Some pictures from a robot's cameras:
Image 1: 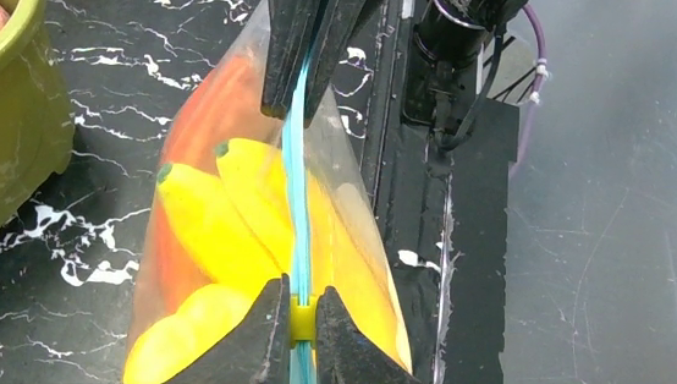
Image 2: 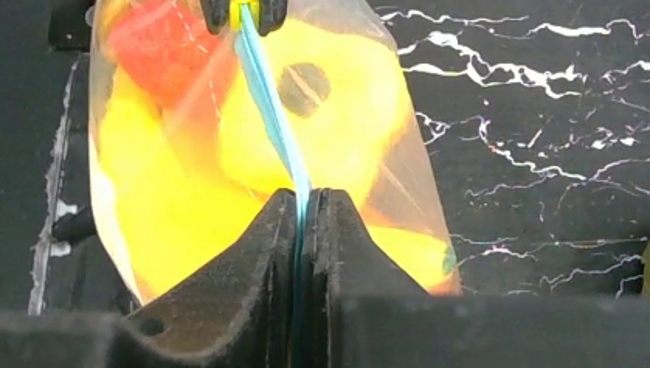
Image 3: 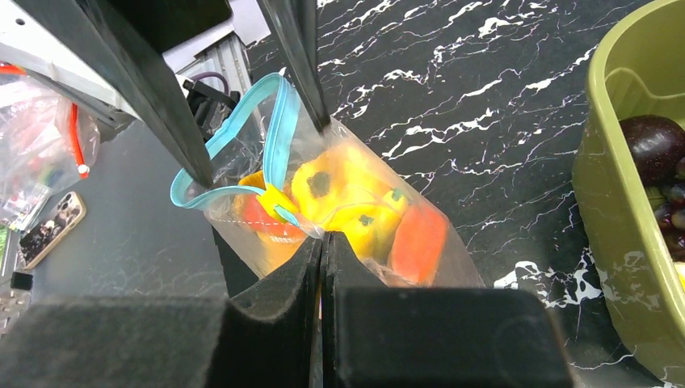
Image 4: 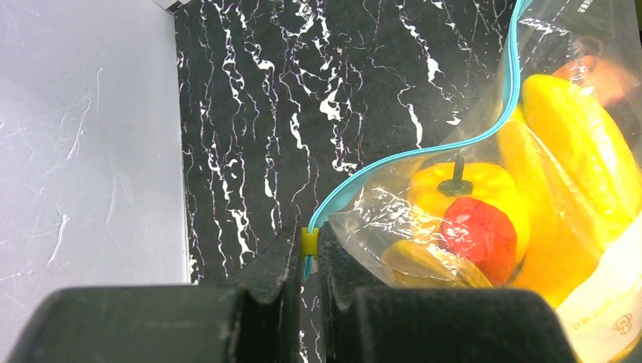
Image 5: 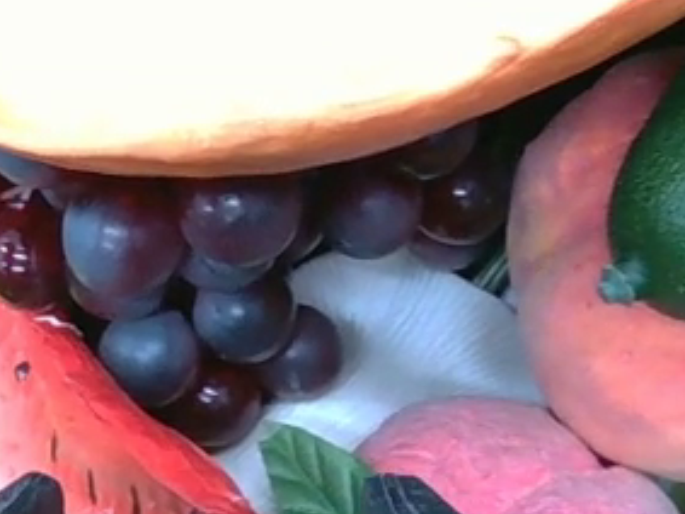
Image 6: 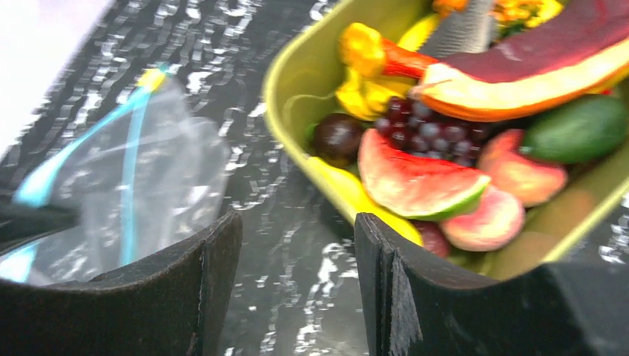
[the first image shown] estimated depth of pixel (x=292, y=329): 13 cm
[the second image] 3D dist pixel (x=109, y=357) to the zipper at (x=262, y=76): 13 cm
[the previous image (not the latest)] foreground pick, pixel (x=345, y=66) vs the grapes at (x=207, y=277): pixel (x=345, y=66)
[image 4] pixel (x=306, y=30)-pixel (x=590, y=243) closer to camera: pixel (x=590, y=243)
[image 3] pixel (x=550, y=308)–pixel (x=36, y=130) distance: 88 cm
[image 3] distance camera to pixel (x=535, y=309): 3 cm
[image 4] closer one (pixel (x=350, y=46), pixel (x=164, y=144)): pixel (x=350, y=46)
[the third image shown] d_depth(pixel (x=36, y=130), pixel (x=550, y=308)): 63 cm
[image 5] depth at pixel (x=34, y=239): 20 cm
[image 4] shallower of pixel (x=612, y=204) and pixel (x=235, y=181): pixel (x=612, y=204)
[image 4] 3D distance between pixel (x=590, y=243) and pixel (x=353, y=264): 12 cm
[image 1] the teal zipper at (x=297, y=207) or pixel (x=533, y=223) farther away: pixel (x=533, y=223)
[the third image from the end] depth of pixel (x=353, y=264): 9 cm
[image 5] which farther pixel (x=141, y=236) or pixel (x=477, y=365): pixel (x=477, y=365)
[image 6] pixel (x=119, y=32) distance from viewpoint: 57 cm
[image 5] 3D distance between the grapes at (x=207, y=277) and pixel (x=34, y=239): 4 cm
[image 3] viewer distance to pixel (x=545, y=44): 45 cm
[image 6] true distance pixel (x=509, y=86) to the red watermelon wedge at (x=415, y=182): 12 cm
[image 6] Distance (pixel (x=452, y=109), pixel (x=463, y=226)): 11 cm
